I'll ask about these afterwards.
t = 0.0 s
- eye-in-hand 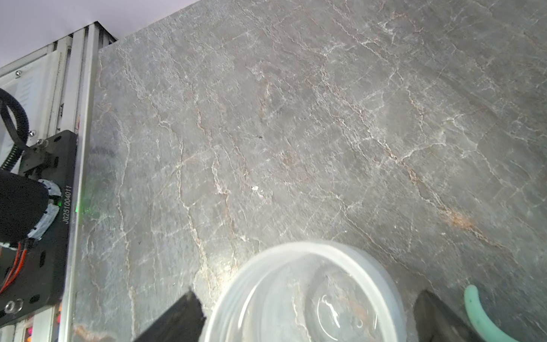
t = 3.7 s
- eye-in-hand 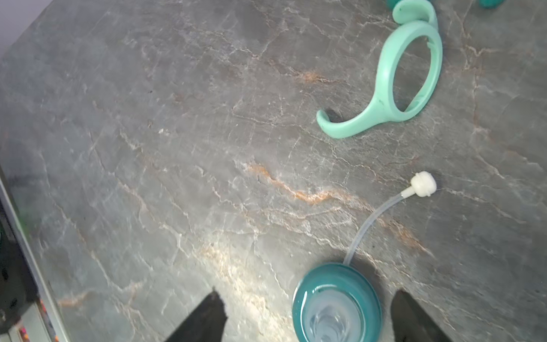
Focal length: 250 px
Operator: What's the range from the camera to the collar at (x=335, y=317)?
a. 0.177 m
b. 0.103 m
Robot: a
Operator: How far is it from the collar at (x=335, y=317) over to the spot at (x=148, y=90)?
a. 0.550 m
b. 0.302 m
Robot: b
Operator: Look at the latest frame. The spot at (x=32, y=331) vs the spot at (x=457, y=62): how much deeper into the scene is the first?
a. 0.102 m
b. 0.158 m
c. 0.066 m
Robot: a
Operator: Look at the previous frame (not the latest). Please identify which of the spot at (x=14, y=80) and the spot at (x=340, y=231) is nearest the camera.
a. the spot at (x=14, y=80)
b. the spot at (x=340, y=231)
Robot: b
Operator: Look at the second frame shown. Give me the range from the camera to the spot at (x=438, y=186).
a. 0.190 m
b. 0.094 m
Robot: a
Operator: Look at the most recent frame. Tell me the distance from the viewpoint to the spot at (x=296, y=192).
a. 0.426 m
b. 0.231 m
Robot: b
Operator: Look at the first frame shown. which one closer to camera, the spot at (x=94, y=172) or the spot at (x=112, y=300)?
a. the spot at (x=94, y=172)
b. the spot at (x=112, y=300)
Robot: b
